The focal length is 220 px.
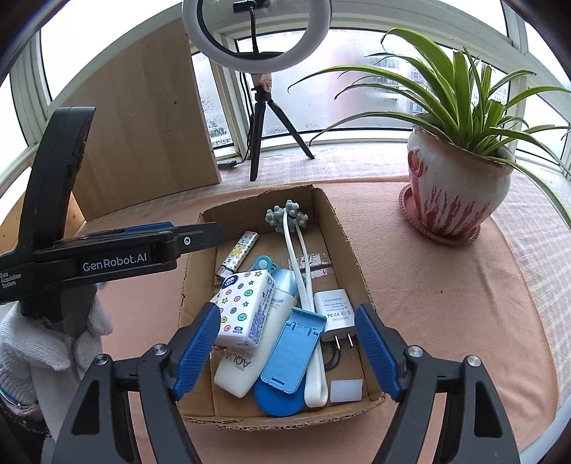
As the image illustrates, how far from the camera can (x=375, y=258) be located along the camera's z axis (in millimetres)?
265

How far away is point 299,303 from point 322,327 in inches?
2.09

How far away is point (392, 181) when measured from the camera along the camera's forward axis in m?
0.365

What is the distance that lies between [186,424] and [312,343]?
17.0 cm

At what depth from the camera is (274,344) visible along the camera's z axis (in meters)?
0.188

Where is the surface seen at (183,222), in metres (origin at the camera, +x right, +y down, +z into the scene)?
(-0.193, -0.047, 0.380)

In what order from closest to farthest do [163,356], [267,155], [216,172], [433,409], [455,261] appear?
[163,356] < [433,409] < [455,261] < [216,172] < [267,155]

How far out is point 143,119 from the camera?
34.7 centimetres

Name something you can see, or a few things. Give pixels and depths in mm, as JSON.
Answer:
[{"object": "potted spider plant", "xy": [460, 186], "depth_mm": 175}, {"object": "patterned lighter", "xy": [237, 255], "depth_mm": 281}, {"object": "cardboard box", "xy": [343, 236], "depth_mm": 219}, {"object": "white charger", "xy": [335, 307], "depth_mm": 202}, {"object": "white AQUA tube", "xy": [246, 364], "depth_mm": 172}, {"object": "blue phone stand", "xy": [291, 357], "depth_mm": 174}]

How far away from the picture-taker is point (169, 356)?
0.068 m

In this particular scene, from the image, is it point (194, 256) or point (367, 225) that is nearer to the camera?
point (194, 256)

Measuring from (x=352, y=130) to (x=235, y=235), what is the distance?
0.423m

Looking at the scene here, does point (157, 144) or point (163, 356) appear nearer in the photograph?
point (163, 356)

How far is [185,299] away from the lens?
201 millimetres

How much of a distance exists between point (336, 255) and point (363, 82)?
1.510 feet

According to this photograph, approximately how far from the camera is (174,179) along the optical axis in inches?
17.53

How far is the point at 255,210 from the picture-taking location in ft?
0.966

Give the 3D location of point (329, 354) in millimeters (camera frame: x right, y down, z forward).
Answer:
(41, 103, 193)
